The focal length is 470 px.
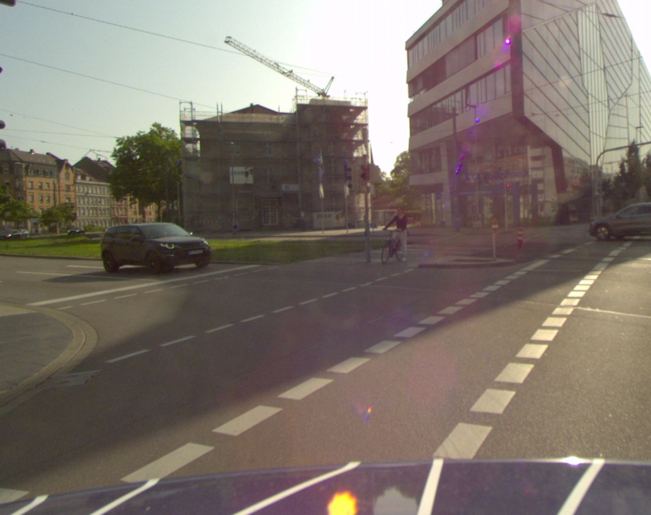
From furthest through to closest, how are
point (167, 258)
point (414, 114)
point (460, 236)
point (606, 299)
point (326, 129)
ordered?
point (326, 129) > point (414, 114) > point (460, 236) > point (167, 258) > point (606, 299)

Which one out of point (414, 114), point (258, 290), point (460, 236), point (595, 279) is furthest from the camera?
point (414, 114)

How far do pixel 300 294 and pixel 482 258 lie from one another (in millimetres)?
6776

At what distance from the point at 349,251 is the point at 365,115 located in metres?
39.7

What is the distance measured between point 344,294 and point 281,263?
290 inches

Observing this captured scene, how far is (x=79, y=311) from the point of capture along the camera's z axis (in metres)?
11.9

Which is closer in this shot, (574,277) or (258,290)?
(574,277)

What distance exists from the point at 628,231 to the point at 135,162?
77.5 meters

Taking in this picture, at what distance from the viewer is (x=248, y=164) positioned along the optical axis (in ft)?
191

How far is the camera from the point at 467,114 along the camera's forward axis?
121ft

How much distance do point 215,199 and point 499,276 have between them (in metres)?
50.4

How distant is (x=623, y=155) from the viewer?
3336cm

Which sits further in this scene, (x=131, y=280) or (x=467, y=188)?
(x=467, y=188)

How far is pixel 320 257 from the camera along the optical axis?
19.0 m

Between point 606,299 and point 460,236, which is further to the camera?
point 460,236

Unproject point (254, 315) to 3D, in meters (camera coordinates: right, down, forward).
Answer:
(-1.18, 1.03, 9.42)

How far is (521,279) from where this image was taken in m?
10.3

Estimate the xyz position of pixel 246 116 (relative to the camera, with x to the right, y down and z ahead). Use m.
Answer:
(-8.83, -17.08, 60.01)

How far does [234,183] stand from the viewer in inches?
1874

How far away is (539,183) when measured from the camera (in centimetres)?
4311

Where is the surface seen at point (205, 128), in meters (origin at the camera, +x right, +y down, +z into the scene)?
(-12.74, -14.73, 57.40)

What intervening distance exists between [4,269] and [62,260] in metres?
3.33

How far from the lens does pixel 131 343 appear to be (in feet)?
26.8
